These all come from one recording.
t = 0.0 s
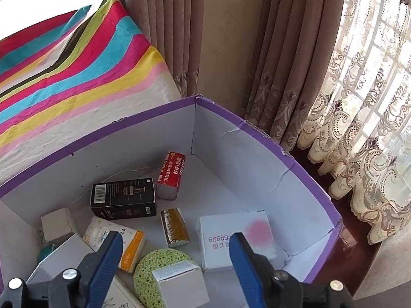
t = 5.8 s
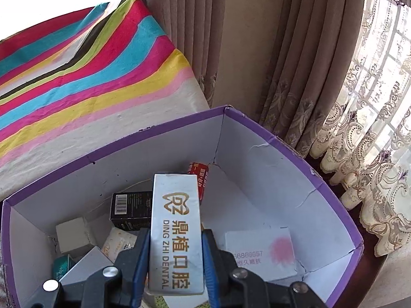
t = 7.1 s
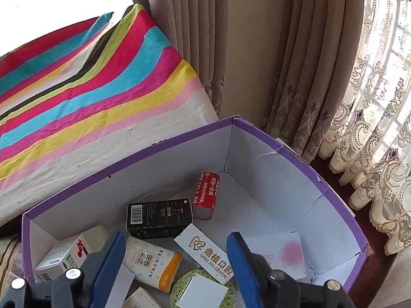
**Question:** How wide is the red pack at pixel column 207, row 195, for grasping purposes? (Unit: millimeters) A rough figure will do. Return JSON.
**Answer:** {"estimate_mm": 29}

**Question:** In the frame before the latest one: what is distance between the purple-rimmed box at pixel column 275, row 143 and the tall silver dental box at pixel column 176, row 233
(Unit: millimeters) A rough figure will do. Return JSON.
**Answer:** {"estimate_mm": 174}

